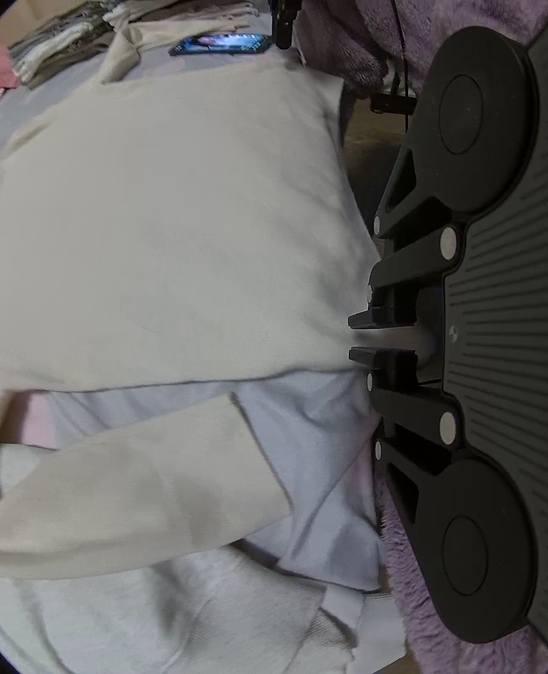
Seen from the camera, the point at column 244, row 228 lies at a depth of 8.4 inches.
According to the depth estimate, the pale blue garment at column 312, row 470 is 6.7 inches from the camera.
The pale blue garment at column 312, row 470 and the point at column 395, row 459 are 4.0 inches apart.
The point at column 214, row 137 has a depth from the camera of 9.6 inches.
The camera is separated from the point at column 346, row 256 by 8.3 inches.
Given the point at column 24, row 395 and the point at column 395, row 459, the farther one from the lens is the point at column 24, row 395.
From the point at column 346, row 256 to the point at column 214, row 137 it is 6.6 inches.
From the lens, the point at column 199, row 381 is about 7.5 inches away.
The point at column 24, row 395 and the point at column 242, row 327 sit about 7.5 inches from each other.
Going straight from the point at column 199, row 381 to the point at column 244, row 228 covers 4.3 inches.
